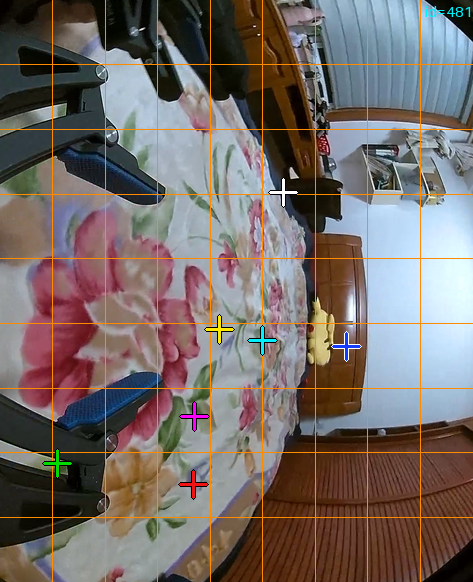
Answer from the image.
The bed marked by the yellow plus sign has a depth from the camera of 460 mm.
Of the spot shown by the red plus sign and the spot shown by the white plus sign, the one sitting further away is the spot shown by the white plus sign.
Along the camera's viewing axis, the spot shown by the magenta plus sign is 351 mm out.
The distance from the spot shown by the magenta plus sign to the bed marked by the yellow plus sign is 168 mm.
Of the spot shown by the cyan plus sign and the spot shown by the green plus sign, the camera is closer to the spot shown by the green plus sign.
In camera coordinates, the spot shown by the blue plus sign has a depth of 1658 mm.
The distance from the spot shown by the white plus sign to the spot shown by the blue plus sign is 1161 mm.
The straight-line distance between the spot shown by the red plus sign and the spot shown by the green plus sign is 275 mm.
